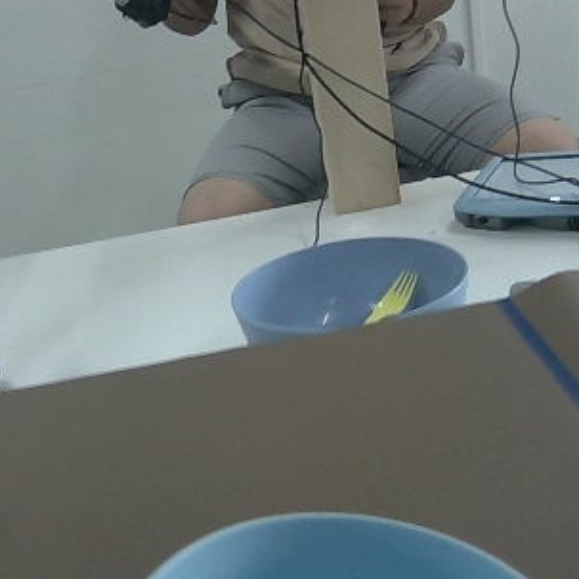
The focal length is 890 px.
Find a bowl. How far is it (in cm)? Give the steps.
Position in the image: (312, 291)
Edge pixels: (234, 305), (465, 260)
Size in pixels = √((465 - 234)² + (305 - 260)²) = 235 px
True size ≈ 19.5 cm
Depth = focal length × true size / size in pixels = 890 × 19.5 / 235 = 73.9 cm
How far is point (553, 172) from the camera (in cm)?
111.8
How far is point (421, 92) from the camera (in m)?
1.499
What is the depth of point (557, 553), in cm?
38.3
